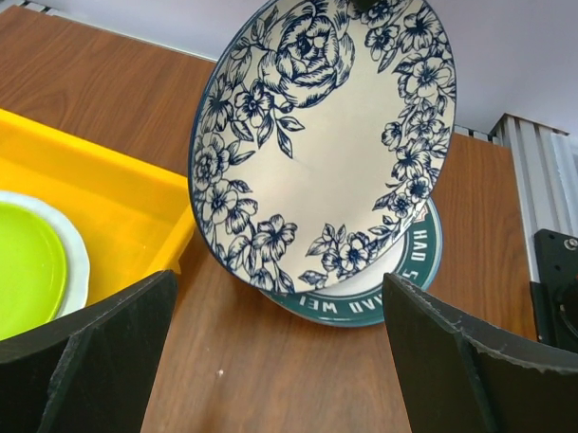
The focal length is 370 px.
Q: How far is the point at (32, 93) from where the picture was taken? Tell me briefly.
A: The z-distance from the camera to the point at (32, 93) is 42.5 cm.
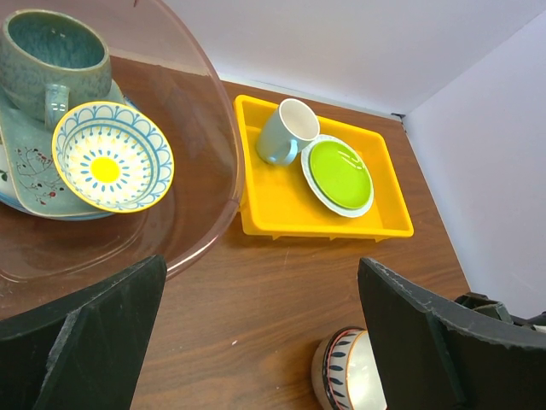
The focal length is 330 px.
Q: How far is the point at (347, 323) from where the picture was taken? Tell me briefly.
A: The z-distance from the camera to the point at (347, 323) is 56.9 cm.
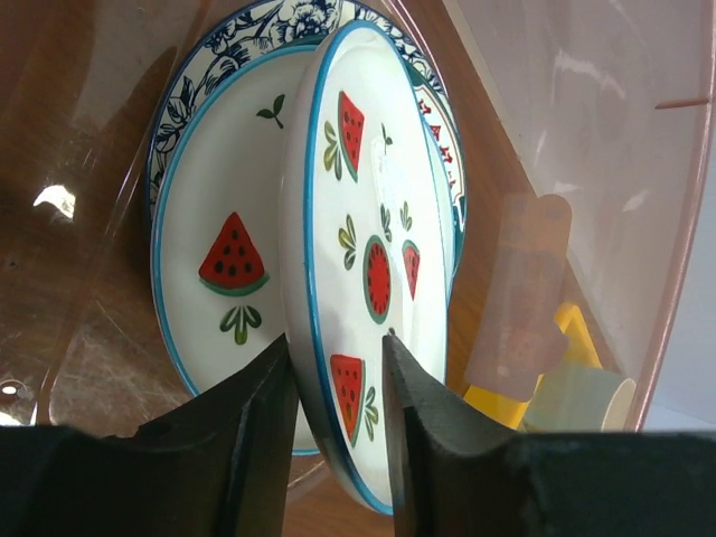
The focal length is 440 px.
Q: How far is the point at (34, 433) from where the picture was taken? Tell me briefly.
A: The z-distance from the camera to the point at (34, 433) is 3.5 cm.
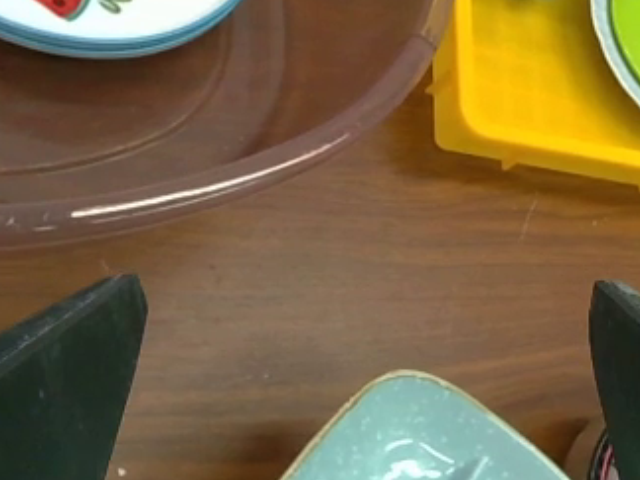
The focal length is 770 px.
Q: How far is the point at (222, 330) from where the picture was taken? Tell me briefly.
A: The z-distance from the camera to the point at (222, 330) is 43.6 cm.
